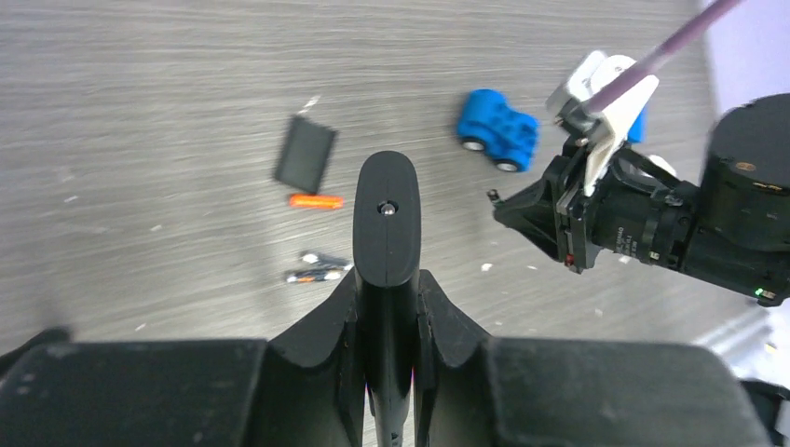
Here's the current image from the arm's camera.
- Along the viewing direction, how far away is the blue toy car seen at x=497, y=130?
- around 399 millimeters
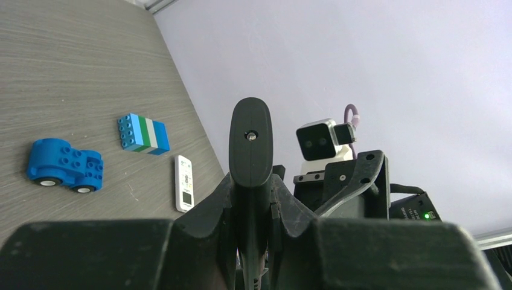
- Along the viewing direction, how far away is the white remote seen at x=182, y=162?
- around 608 millimeters
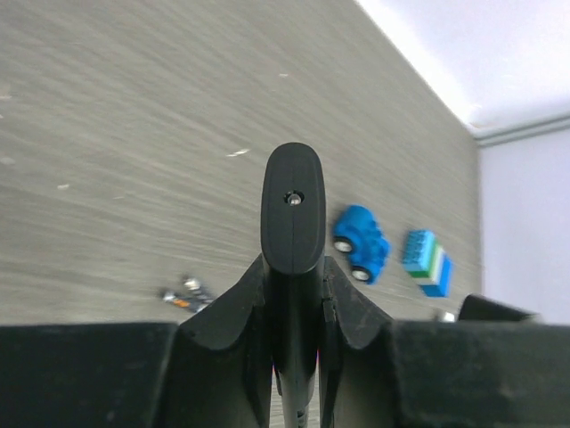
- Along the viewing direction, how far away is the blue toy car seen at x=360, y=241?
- around 455 millimeters
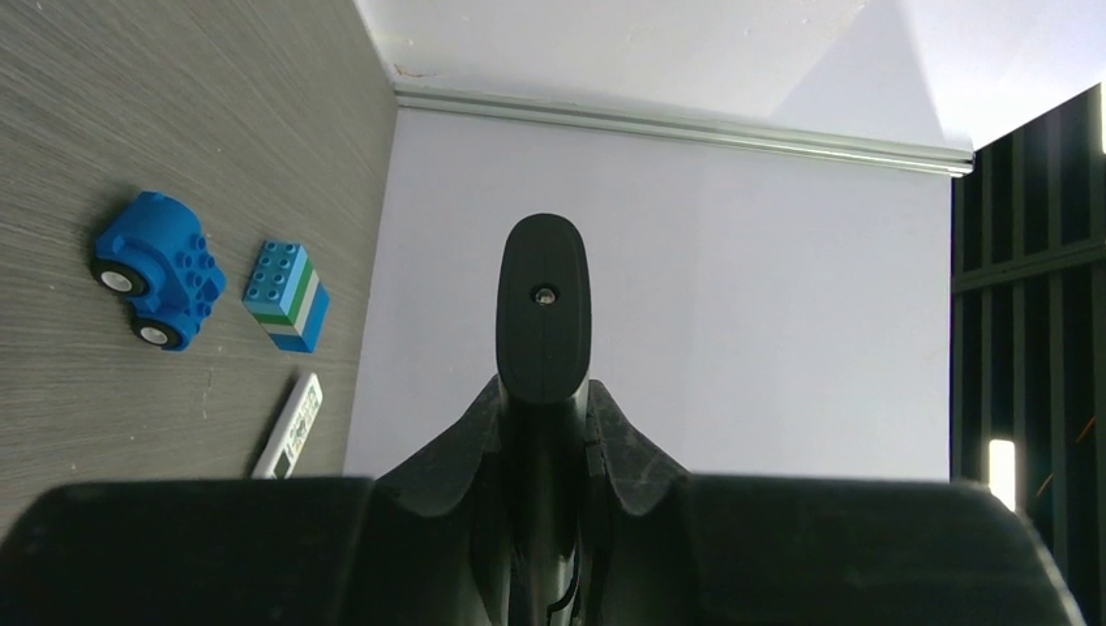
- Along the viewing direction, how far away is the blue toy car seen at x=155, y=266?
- around 316 millimeters
